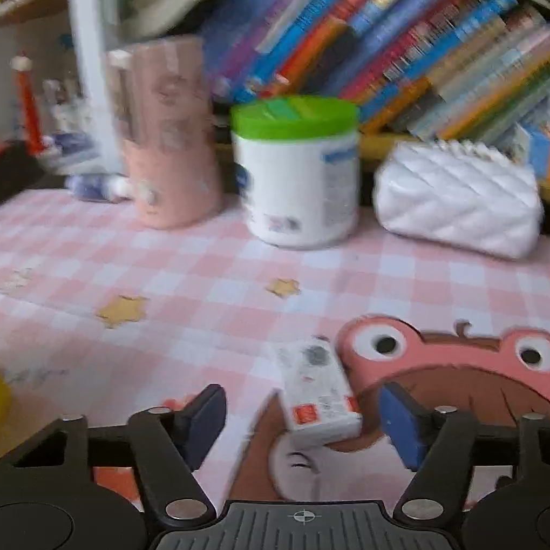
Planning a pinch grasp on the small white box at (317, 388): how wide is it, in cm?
around 3.2 centimeters

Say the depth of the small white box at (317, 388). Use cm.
around 18.1 centimeters

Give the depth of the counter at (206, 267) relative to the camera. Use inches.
around 11.4 inches

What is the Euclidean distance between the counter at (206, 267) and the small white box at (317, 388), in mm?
around 148 millimeters

